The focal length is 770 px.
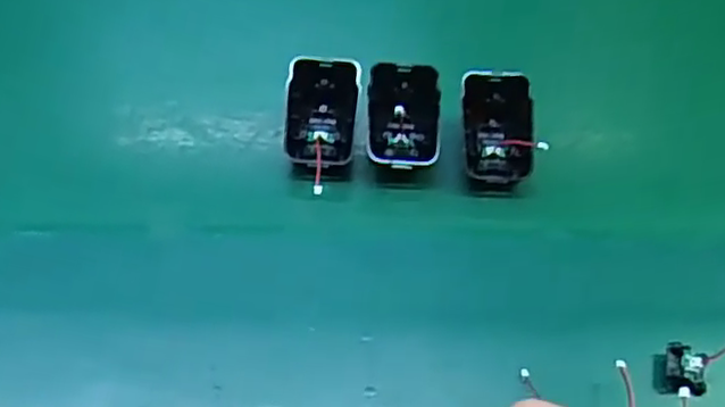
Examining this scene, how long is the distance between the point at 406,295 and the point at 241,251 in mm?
96

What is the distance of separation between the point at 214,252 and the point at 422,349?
12.9cm

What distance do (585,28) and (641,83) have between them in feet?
0.54

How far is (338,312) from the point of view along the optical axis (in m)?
0.41

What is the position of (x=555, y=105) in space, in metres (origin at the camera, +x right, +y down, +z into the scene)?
(0.386, -0.197, 1.545)

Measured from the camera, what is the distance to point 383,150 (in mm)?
478

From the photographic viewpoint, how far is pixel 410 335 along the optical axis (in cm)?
41.1

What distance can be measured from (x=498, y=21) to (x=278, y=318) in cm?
131.4

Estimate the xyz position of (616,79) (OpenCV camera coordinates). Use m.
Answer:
(0.478, -0.234, 1.449)

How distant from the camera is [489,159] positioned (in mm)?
488

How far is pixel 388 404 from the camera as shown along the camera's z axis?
15.09 inches

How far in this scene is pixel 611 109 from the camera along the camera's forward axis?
1464 millimetres

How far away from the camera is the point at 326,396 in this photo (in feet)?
1.25

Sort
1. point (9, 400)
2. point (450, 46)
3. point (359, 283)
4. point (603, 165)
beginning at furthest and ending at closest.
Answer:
1. point (450, 46)
2. point (603, 165)
3. point (359, 283)
4. point (9, 400)

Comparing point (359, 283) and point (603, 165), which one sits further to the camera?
point (603, 165)

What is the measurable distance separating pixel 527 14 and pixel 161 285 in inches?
50.74

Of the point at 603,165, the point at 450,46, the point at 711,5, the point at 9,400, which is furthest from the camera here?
the point at 450,46

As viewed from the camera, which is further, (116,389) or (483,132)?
(483,132)

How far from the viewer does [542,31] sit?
154.5cm

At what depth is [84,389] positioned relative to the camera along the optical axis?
37.6cm

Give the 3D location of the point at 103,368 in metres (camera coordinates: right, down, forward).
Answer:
(-0.129, 0.082, 0.384)

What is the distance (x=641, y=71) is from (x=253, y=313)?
3.953 feet

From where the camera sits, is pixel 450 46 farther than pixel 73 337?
Yes
